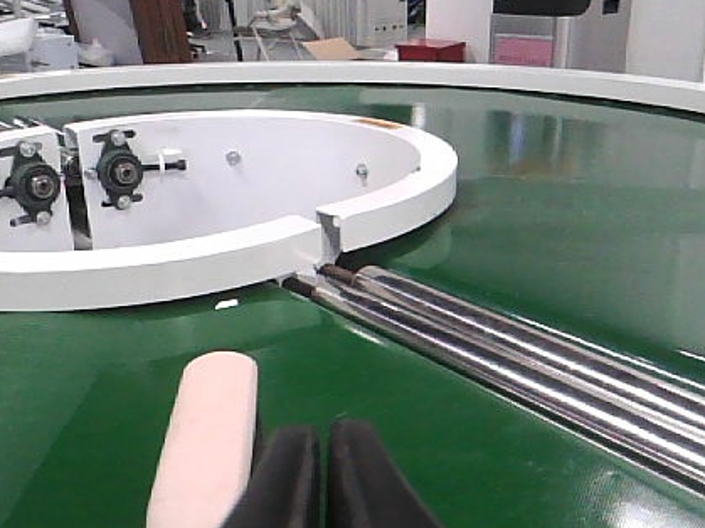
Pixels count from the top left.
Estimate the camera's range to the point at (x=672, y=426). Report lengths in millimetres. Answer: Around 460 mm
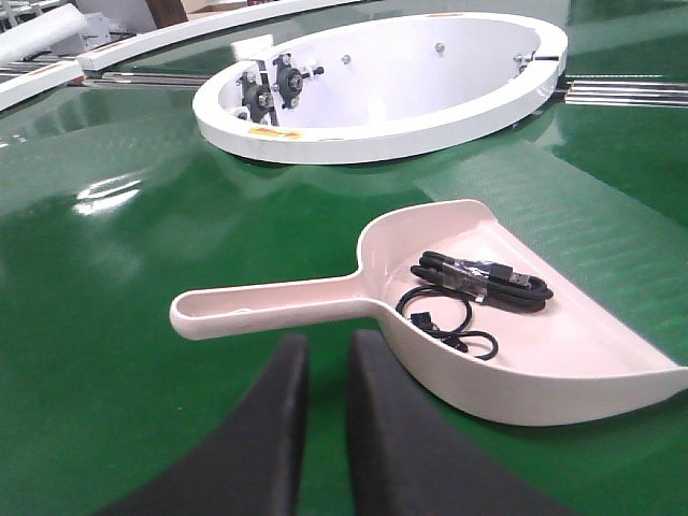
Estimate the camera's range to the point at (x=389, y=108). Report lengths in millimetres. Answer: Around 1154 mm
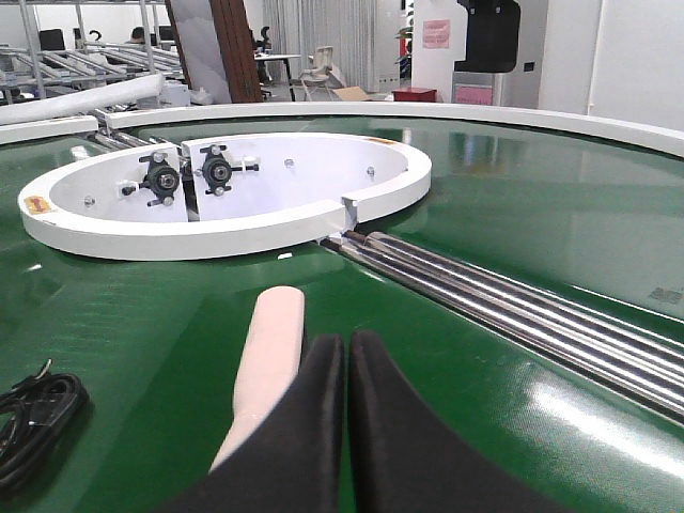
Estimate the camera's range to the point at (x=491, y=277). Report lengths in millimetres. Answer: Around 556 mm
